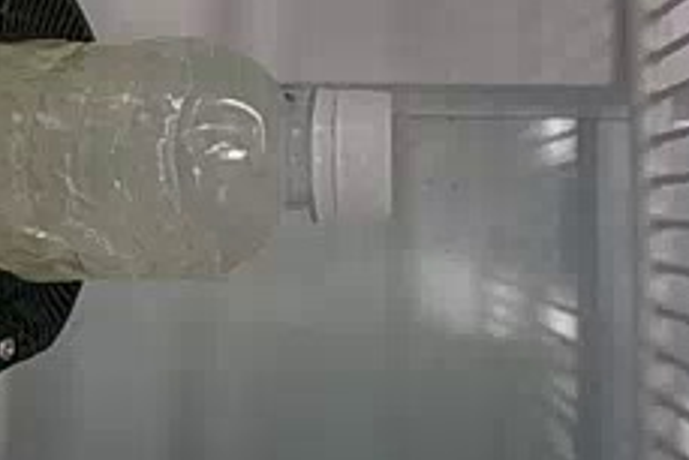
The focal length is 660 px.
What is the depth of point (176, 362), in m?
0.306
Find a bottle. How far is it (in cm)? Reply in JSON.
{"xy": [55, 160], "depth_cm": 14.1}
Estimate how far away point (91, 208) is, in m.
0.143
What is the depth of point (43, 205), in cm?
14.1
